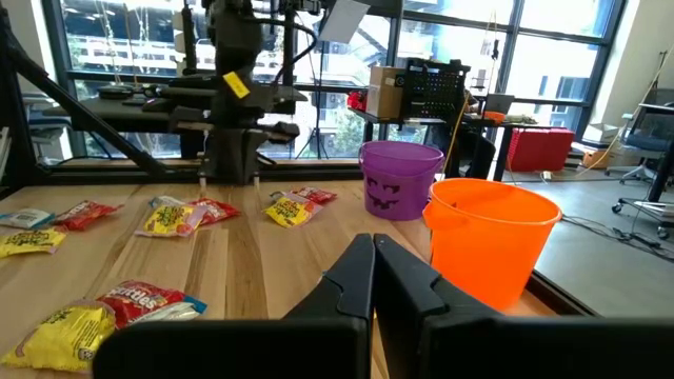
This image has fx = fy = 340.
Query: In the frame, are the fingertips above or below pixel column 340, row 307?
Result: above
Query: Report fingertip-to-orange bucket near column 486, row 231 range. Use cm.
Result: 27.1 centimeters
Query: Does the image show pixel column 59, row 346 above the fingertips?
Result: no
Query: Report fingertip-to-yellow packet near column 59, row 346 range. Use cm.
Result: 30.6 centimeters
